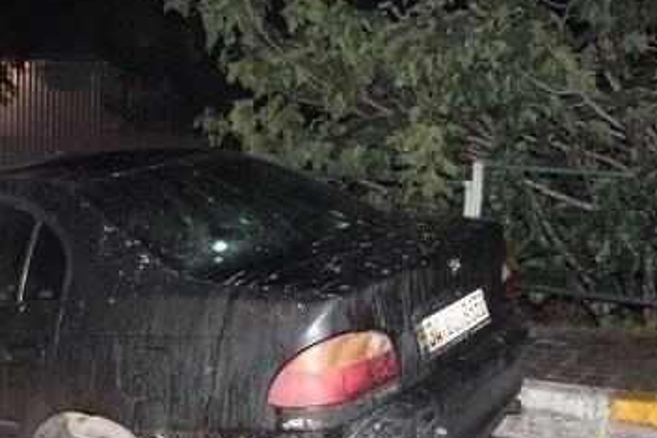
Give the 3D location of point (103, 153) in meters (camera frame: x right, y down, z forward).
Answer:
(-1.05, -0.30, 4.52)

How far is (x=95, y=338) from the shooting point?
355 cm

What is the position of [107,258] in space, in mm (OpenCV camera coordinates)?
(-831, 145, 3627)

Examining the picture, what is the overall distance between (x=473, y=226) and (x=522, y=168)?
7.68 ft

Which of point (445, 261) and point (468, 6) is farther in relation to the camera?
point (468, 6)

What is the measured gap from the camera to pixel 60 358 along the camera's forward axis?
11.9ft

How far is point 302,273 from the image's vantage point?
3.52m

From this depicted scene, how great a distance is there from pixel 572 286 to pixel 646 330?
0.66 meters

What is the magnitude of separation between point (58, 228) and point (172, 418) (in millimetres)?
909

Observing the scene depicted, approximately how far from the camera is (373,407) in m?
3.40

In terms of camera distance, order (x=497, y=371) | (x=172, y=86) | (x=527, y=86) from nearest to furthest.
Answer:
(x=497, y=371) → (x=527, y=86) → (x=172, y=86)

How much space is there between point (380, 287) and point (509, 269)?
114 cm

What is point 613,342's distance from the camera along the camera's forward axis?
20.1ft

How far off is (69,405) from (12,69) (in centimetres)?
1921

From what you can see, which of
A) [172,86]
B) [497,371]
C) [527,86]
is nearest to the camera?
[497,371]

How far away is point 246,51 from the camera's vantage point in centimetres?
713

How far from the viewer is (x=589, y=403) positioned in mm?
5082

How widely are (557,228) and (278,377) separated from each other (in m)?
3.94

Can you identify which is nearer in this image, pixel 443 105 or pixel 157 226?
pixel 157 226

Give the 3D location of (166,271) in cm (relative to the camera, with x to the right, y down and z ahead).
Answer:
(-59, 19, 352)

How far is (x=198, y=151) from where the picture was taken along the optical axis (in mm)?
4562

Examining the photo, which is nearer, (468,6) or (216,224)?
(216,224)

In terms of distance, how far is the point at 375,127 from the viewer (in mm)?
6975
